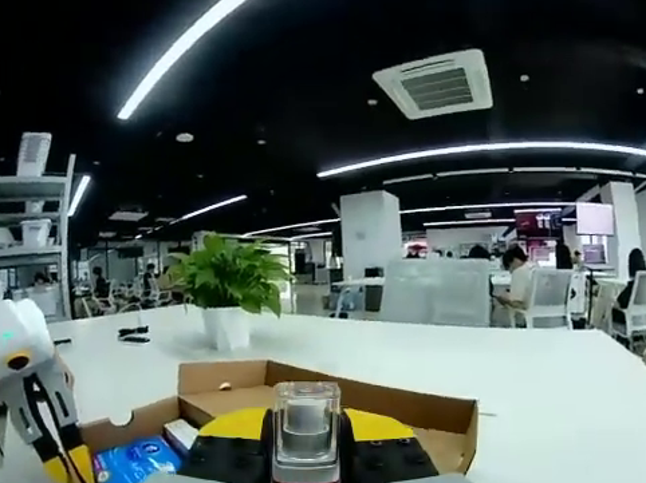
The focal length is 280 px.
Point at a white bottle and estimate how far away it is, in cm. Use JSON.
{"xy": [304, 471], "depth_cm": 9.1}
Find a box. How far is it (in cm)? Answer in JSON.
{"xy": [212, 388], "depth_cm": 33.2}
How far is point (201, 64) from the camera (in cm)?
177.7
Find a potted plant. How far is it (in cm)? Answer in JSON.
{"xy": [229, 277], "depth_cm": 75.5}
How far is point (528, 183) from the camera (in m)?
3.683
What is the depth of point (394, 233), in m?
5.372
